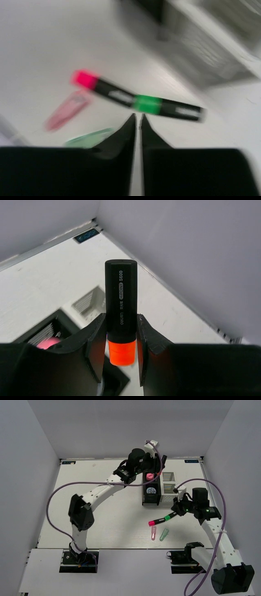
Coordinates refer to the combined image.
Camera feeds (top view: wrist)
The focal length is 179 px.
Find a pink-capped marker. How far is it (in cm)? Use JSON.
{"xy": [103, 86], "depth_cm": 27.8}
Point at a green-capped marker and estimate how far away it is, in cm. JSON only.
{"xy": [169, 107], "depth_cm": 27.4}
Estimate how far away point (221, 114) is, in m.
0.284
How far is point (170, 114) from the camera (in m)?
0.276
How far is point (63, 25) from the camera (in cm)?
29.4
